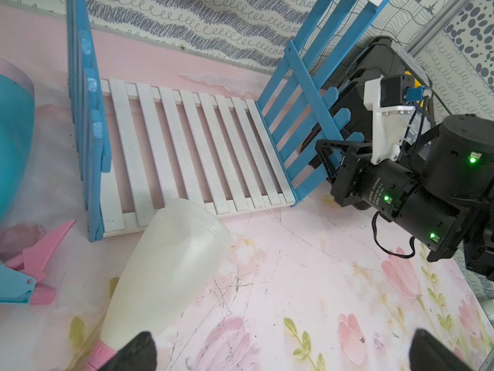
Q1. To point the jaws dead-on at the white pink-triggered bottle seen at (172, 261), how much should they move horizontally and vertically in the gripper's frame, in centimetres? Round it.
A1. 10 to the left and 7 down

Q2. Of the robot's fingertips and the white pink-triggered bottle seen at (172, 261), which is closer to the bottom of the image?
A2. the robot's fingertips

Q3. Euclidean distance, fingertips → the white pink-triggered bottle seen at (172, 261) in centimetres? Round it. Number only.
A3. 17

